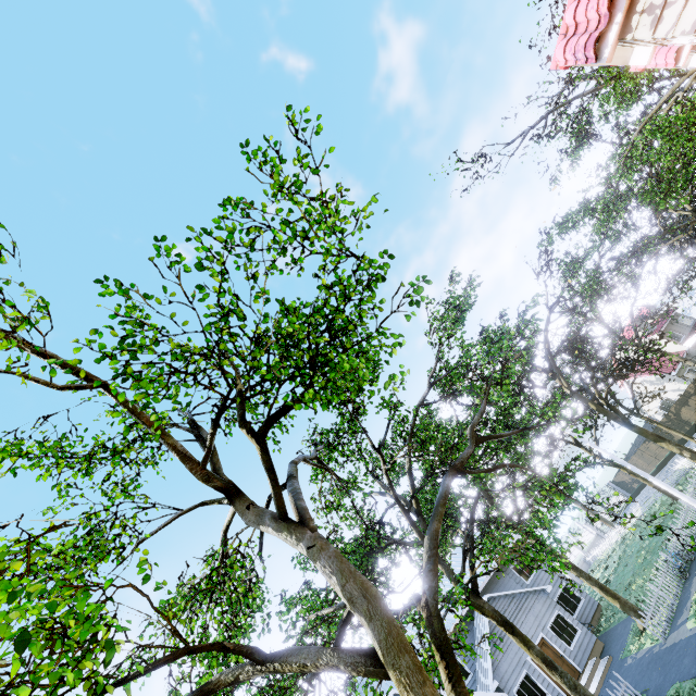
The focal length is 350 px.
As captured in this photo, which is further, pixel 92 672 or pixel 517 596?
pixel 517 596

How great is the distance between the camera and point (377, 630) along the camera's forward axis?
4336 mm

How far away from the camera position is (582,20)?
5.94m

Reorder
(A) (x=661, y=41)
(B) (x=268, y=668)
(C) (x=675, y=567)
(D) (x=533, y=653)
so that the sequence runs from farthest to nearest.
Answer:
1. (C) (x=675, y=567)
2. (D) (x=533, y=653)
3. (A) (x=661, y=41)
4. (B) (x=268, y=668)

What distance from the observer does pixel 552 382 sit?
58.4ft

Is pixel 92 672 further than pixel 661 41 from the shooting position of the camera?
No

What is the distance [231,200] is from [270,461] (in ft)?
15.0

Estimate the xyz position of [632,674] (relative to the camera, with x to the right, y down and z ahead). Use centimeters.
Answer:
(1224, 1406, 1498)

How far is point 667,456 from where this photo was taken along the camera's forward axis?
3650 cm

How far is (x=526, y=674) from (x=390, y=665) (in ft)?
72.6

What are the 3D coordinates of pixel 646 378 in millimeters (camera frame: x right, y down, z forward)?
(33106, 3437, 38594)

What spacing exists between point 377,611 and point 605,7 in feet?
30.3

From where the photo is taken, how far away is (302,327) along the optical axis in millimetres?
5688

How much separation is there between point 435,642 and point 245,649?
275cm

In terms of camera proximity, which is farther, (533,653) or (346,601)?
(533,653)

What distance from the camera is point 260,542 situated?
775 cm

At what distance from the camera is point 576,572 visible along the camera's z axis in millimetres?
18219

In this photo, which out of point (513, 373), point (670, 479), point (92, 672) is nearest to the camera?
point (92, 672)

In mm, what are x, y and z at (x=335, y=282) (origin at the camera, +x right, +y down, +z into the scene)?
(-199, -1049, 5547)

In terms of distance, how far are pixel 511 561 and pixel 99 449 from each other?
37.4 ft

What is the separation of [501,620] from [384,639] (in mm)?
11755

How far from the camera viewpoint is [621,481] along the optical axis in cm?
4212

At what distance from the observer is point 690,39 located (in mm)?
6008
